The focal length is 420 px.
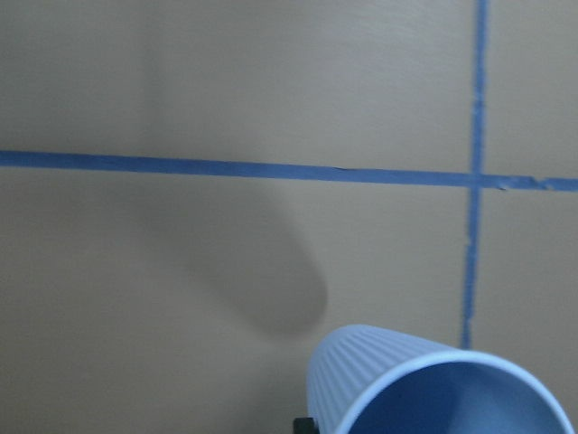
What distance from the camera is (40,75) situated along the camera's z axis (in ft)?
0.865

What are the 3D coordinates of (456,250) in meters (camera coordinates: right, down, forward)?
(0.122, 0.023, 0.306)

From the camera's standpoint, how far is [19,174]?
0.263m

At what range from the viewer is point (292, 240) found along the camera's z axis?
0.947 ft

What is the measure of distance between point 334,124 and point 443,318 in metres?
0.161

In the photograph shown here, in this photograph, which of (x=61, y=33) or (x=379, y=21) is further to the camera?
(x=379, y=21)

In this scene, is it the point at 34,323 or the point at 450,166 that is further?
the point at 450,166

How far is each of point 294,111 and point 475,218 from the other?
0.153 metres

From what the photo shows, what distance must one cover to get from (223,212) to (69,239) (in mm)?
99

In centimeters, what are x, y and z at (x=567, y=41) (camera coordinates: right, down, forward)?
(21.1, -13.5, 31.6)

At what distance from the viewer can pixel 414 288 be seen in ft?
0.992

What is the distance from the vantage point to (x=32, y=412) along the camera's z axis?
26.6 cm

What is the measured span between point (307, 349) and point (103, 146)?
19.2 cm

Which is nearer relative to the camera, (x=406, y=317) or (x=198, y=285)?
(x=198, y=285)

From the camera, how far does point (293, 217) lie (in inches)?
11.36

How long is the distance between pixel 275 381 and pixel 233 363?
3.1cm

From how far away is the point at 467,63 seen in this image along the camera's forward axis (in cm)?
30.4

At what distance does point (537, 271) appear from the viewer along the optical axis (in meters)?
0.316

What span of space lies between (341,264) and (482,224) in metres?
0.110

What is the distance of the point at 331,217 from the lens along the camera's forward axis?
0.959ft

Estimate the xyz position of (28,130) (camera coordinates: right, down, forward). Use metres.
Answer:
(-0.164, -0.056, 0.263)
